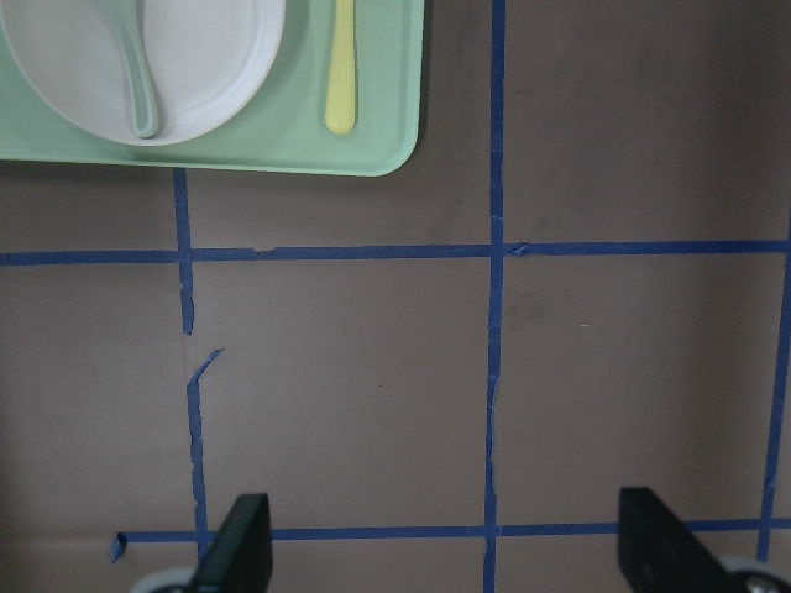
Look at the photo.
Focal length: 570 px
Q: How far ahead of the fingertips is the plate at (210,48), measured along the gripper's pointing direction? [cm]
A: 28.5cm
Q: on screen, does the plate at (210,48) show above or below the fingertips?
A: above
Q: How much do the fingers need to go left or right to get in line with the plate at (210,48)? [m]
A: 0.153m left
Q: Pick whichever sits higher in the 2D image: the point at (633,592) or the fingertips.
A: the fingertips
